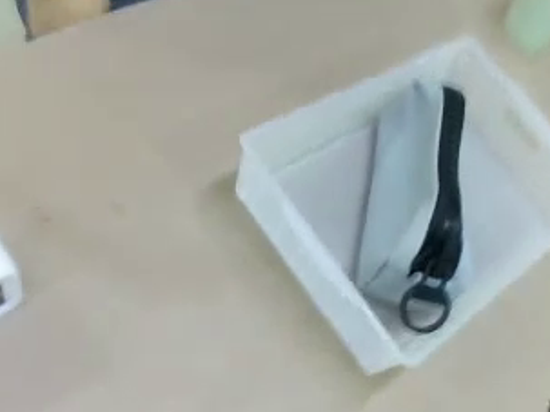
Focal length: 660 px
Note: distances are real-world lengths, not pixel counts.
**Question:** Any idea how far point <39, 316> is from point <516, 365>?
**Answer:** 0.408 m.

**Question:** Depth of point <318, 282> from the viewer?
**Answer:** 0.498 m.

**Question:** nearer the camera? point <516, 365> or point <39, 316>
**Answer:** Point <39, 316>.

**Question:** dist point <318, 282> to point <2, 296>?
**Answer:** 0.233 m.

